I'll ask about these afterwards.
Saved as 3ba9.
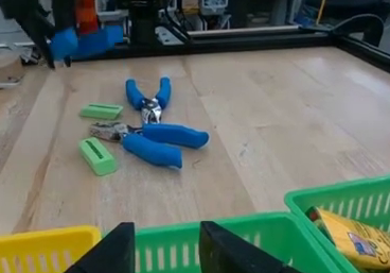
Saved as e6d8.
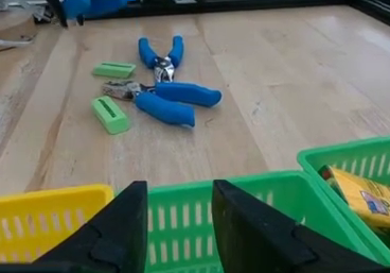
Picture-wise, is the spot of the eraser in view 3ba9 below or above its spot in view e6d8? below
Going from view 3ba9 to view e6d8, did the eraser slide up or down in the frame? up
